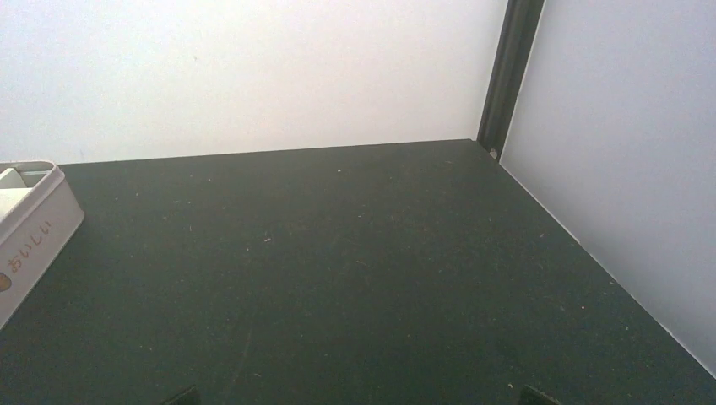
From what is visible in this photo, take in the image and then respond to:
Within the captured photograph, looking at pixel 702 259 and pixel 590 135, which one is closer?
pixel 702 259

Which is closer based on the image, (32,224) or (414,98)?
(32,224)

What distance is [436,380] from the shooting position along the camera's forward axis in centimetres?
22.1

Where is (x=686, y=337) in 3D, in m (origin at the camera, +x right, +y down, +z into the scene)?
(0.265, 0.106, 0.288)

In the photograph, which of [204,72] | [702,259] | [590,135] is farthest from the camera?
[204,72]

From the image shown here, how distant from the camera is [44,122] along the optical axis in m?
0.427

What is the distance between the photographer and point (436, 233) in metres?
0.338

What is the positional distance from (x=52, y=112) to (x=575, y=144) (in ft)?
1.940

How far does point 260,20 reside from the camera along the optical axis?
40.4 centimetres

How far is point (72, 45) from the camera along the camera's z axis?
38.7 cm

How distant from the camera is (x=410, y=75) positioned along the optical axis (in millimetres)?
470

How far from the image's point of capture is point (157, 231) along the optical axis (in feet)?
1.088

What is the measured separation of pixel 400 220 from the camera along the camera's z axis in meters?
0.352

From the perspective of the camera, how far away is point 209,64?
421 mm

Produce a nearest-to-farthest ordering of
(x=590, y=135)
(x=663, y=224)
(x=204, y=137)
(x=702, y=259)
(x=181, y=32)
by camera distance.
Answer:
(x=702, y=259), (x=663, y=224), (x=590, y=135), (x=181, y=32), (x=204, y=137)

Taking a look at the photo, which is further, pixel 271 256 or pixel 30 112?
pixel 30 112

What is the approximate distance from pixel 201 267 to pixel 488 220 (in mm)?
263

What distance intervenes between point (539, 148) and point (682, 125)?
0.170 m

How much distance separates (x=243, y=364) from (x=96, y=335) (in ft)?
0.343

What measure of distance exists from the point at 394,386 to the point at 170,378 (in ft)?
0.443

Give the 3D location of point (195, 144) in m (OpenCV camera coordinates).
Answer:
(-0.206, -0.077, 0.474)

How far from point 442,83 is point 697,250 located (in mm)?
320

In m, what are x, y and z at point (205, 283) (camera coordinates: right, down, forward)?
(-0.114, 0.061, 0.281)
